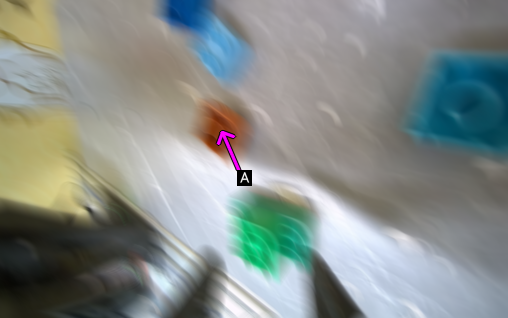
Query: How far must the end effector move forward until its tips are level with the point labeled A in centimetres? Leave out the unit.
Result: 7.6
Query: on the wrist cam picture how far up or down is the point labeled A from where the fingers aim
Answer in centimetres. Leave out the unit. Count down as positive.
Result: -4.2
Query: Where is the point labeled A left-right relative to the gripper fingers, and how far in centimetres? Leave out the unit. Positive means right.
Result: -3.1
